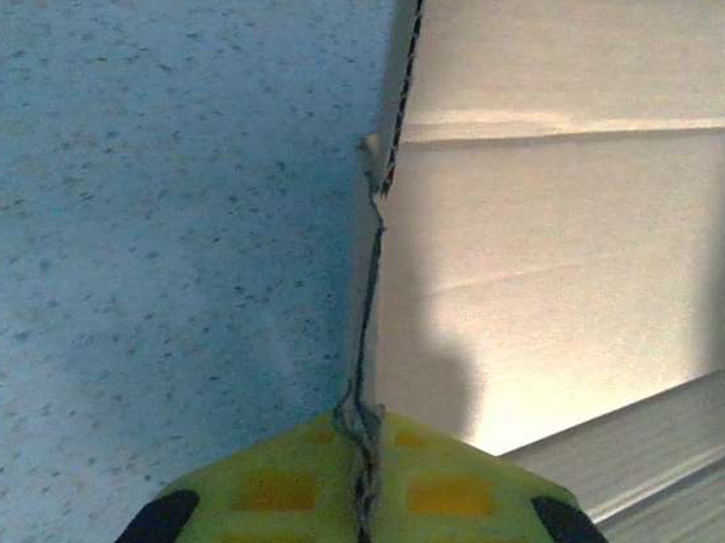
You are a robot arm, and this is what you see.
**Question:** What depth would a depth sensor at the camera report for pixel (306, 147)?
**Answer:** The depth of pixel (306, 147) is 22.6 centimetres.

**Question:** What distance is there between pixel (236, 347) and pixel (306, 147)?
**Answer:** Pixel (306, 147) lies at a distance from pixel (236, 347) of about 9.4 centimetres.

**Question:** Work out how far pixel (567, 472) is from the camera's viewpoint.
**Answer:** Pixel (567, 472) appears at a camera distance of 25.1 centimetres.

